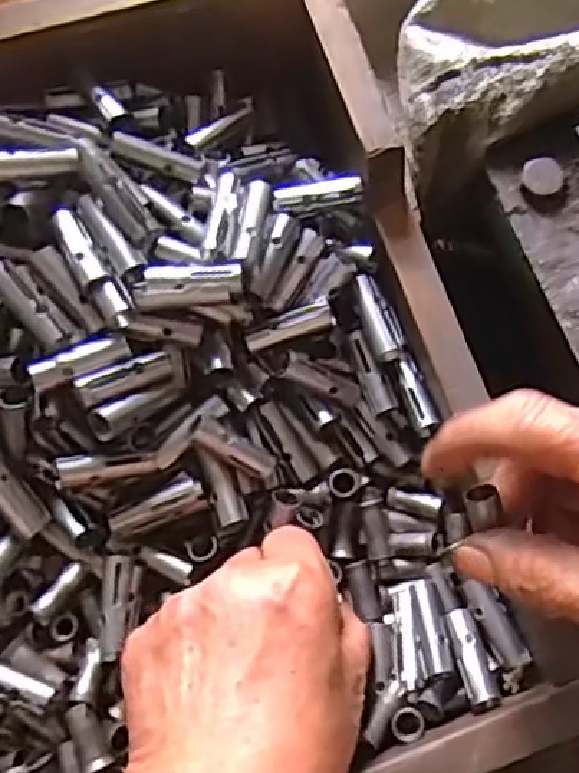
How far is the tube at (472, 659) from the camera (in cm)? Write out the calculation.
Endpoints: (455, 608), (488, 709)
True span ≈ 4.1 cm
Span in the image = √((488 - 455)² + (709 - 608)²) = 106 px
Focal length ≈ 810 px
Distance from the camera = focal length × true span / span in the image = 810 × 4.1 / 106 = 31.3 cm
